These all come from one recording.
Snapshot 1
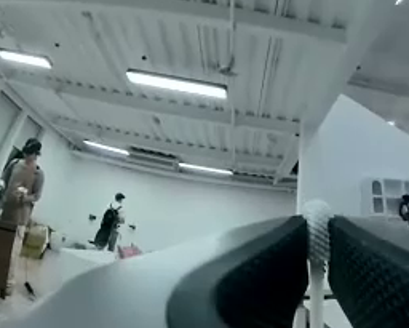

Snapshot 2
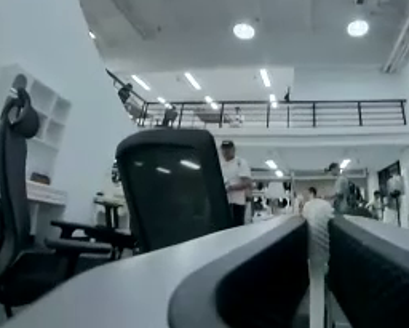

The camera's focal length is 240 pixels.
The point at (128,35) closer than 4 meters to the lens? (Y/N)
N

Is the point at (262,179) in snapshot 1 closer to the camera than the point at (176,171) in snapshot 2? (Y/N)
N

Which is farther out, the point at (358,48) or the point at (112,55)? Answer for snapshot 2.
point at (112,55)

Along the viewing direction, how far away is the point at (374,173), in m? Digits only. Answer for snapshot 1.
3.37

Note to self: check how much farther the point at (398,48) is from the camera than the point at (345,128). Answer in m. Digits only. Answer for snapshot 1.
0.80

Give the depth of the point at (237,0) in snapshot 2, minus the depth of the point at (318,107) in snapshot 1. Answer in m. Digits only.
2.91

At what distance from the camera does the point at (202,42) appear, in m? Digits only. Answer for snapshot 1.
2.42

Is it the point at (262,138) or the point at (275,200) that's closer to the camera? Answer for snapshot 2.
point at (275,200)

